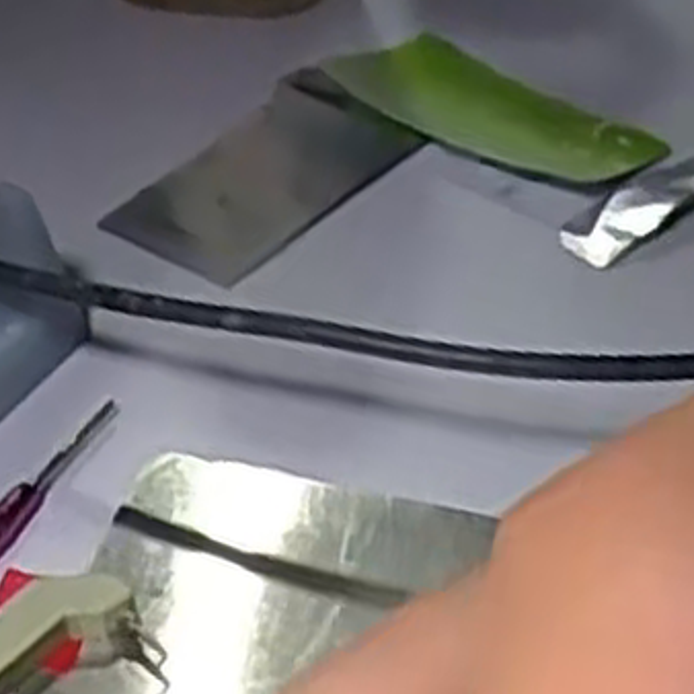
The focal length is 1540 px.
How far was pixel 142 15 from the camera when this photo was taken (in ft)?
1.638

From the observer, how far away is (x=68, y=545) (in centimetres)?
30.1

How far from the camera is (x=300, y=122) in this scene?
0.431 meters

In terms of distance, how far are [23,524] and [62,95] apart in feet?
0.847

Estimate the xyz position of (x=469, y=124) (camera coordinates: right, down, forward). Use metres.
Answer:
(0.033, -0.060, 0.422)

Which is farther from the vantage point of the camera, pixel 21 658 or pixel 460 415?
pixel 460 415

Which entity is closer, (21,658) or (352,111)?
(21,658)

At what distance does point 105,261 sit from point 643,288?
131mm

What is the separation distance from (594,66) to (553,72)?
0.46 inches

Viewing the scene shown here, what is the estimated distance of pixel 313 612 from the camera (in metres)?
0.286

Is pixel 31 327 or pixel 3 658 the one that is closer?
pixel 3 658

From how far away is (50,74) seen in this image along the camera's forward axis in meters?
0.525

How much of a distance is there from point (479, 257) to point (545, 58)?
0.322 feet

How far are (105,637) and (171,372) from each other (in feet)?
0.267

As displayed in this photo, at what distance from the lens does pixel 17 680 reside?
0.892 feet

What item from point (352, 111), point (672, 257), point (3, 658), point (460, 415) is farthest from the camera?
point (352, 111)

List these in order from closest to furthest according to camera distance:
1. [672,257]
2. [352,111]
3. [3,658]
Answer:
[3,658], [672,257], [352,111]

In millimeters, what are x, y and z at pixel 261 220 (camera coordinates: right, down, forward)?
(-22, -32, 392)

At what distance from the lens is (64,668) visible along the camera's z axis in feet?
0.903

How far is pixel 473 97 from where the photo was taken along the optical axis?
435 mm

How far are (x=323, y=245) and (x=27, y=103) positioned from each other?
19.6 cm

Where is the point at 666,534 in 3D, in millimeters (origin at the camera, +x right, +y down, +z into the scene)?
(21, 12, 102)

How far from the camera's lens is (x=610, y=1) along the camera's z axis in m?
0.484
